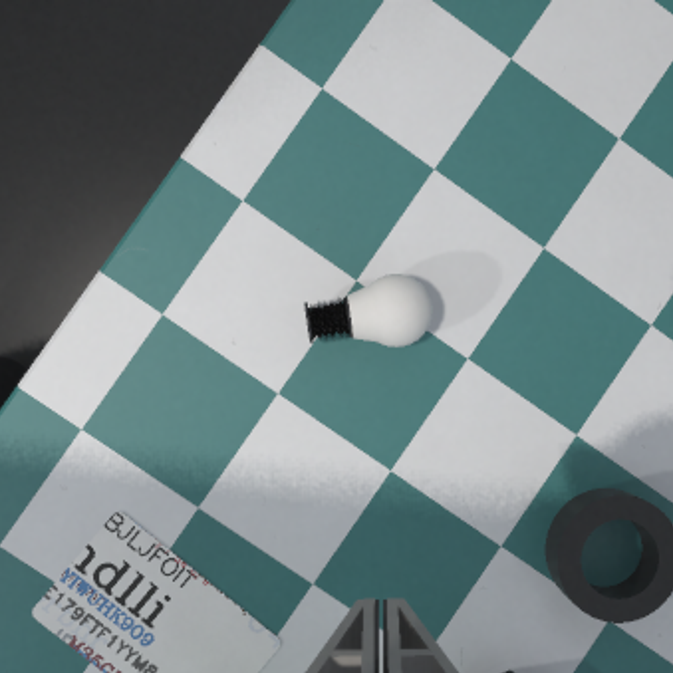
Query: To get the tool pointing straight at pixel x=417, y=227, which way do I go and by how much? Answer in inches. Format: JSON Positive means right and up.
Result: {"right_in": 0.6, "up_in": 1.9}
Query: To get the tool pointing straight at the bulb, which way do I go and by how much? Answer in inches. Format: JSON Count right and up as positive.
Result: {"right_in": 0.0, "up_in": 0.7}
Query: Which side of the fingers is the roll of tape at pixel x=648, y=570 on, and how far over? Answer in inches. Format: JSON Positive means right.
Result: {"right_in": 4.3}
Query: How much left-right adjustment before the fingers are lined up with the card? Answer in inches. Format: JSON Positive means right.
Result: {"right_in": -3.5}
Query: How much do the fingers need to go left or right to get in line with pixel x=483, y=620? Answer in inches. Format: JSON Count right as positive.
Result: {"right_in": 1.7}
